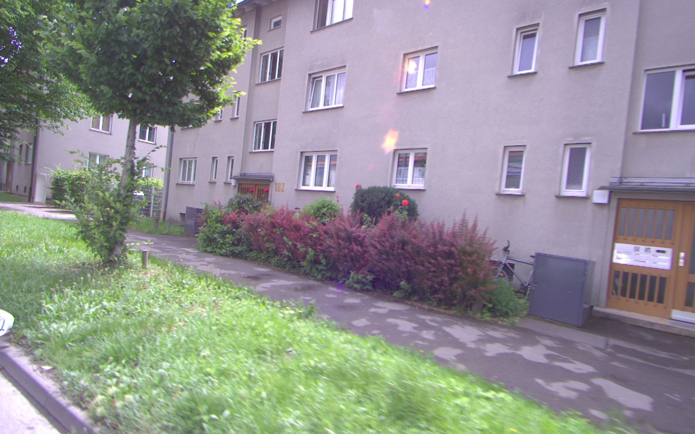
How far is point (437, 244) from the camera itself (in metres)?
6.07

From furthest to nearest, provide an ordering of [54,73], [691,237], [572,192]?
[572,192] > [691,237] > [54,73]

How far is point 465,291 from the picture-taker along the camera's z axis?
581 cm

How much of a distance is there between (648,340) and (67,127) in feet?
79.3

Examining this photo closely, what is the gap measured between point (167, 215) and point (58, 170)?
24.8 feet

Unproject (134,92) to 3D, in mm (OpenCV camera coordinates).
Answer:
(-2853, -1727, 4753)

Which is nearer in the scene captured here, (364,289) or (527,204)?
(364,289)

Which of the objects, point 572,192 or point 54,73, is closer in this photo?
point 54,73

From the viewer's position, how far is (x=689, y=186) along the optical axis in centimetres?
628

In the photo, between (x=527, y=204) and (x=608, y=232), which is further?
(x=527, y=204)

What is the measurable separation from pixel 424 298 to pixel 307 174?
749 cm

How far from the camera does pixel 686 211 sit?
6294 millimetres

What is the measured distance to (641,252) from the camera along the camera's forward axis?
265 inches

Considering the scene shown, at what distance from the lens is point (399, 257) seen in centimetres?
643

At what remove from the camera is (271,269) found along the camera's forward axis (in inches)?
328

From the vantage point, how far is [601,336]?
17.6 feet

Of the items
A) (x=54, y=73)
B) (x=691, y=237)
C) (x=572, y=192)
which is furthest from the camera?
(x=572, y=192)

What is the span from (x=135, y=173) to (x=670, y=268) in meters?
9.10

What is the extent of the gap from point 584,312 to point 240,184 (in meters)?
12.1

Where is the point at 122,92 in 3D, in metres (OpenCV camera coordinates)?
(-3.10, -1.77, 4.89)

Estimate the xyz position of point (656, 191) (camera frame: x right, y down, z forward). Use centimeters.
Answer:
(541, -60, 628)

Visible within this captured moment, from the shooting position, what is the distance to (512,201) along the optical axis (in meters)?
7.98

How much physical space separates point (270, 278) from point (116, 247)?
280cm
